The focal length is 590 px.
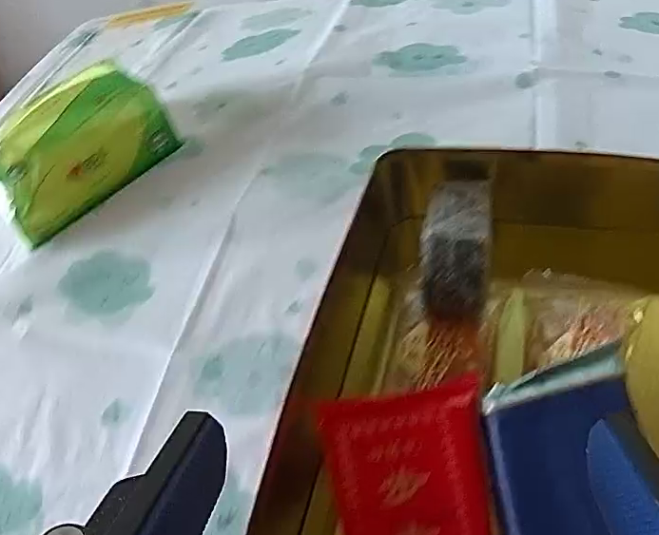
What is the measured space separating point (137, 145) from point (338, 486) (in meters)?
0.276

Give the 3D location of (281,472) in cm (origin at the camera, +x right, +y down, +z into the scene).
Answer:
(-1.7, 6.9, 18.9)

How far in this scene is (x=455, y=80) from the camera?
1.257 feet

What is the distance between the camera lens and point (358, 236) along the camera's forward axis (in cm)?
24.7

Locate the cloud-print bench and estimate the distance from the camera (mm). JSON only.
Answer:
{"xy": [106, 288], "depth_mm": 329}

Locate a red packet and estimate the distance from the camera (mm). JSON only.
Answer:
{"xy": [420, 516], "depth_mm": 182}

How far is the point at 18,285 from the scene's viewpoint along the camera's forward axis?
35.4 centimetres

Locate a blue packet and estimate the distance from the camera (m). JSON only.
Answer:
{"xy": [568, 497], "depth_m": 0.167}

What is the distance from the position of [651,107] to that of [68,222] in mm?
393

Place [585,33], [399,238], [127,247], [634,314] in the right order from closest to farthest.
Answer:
[634,314]
[399,238]
[127,247]
[585,33]

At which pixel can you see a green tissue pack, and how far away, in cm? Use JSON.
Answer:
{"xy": [83, 155], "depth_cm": 36.1}

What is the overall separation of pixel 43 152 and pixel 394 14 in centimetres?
30.7

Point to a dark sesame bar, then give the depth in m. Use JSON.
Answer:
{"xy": [455, 245], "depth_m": 0.222}

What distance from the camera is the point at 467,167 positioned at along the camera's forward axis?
26.3 centimetres

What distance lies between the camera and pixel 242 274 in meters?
0.309

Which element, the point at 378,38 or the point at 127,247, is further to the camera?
the point at 378,38

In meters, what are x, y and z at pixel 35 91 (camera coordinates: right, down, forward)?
(-0.325, -0.187, 0.561)

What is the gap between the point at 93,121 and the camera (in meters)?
0.362

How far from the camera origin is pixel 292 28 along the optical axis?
0.495 metres

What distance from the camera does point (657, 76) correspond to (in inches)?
13.47

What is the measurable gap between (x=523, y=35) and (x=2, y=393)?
0.434 metres

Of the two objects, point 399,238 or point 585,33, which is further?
point 585,33
